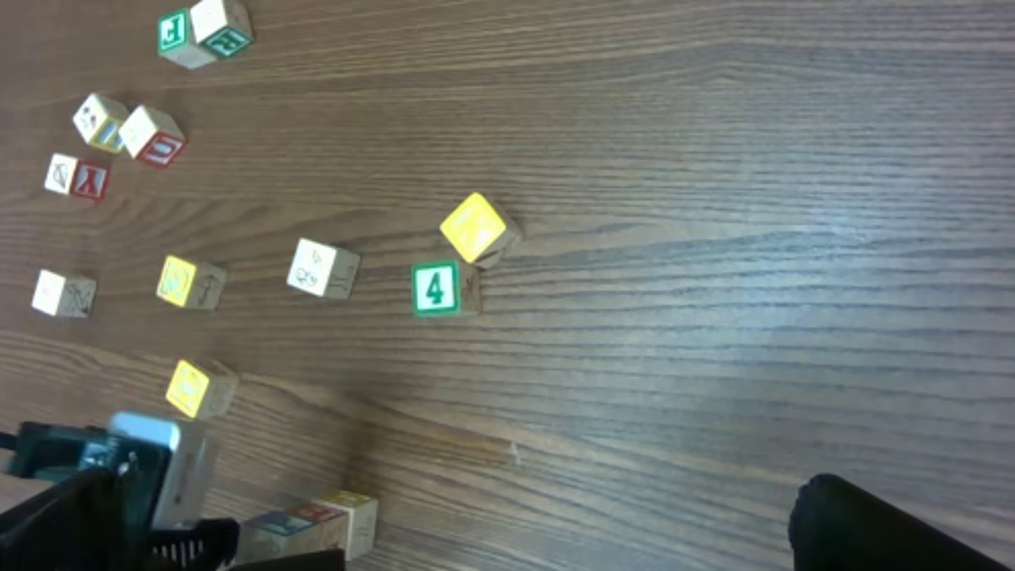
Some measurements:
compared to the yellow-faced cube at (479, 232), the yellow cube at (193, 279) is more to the left in this shot.
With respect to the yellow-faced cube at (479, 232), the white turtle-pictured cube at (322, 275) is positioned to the left in the frame.
